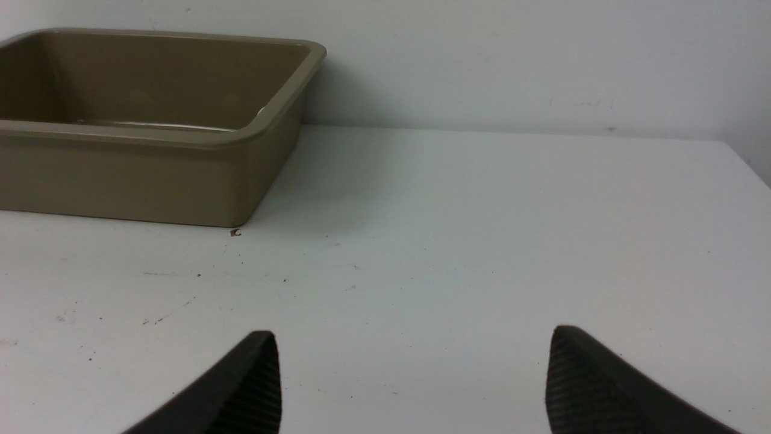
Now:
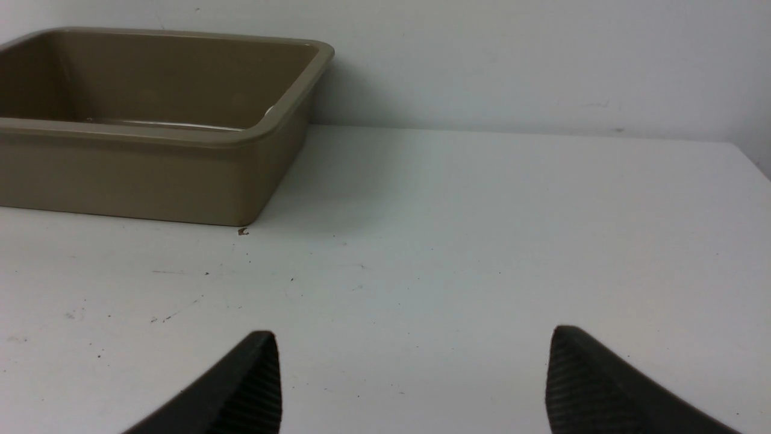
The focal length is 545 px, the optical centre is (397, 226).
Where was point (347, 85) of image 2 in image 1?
[339, 85]
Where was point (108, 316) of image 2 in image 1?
[100, 318]
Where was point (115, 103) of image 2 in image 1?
[106, 104]
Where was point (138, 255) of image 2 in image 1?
[129, 257]
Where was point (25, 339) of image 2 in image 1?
[16, 342]
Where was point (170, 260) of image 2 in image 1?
[162, 262]
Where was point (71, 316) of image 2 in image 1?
[62, 319]
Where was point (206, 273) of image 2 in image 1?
[198, 275]
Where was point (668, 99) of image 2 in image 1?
[660, 98]
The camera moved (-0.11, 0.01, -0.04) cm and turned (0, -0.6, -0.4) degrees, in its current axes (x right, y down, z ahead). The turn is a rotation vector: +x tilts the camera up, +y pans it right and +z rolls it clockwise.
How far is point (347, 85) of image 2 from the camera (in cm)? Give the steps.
Same point in image 1: (339, 85)
Lens distortion: small
With the camera's turn undone = (339, 85) rotated by (0, 0.6, 0.4) degrees = (346, 85)
Parallax in x = 346 − 347 = -1 px, too small to triangulate
Depth by eye ≈ 58.3 cm
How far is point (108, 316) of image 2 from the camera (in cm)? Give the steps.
Same point in image 1: (100, 318)
Lens distortion: small
With the camera's turn undone = (100, 318) rotated by (0, 0.6, 0.4) degrees = (107, 315)
Parallax in x = 107 − 108 = -1 px, too small to triangulate
Depth by eye ≈ 35.3 cm
